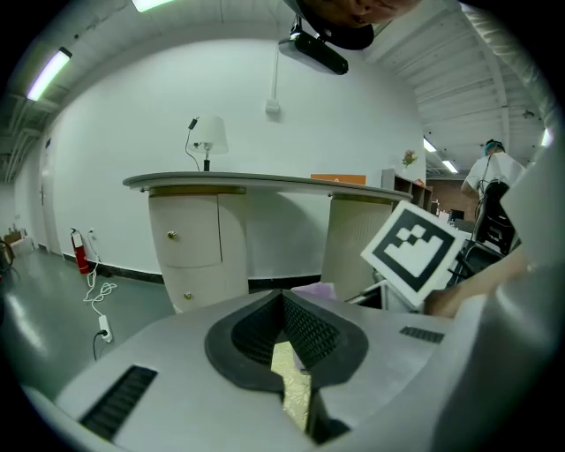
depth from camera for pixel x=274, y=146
~82 cm
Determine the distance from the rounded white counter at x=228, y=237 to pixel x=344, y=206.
~46 cm
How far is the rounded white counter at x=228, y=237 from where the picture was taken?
~43 cm
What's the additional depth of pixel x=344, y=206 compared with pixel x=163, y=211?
~20 cm
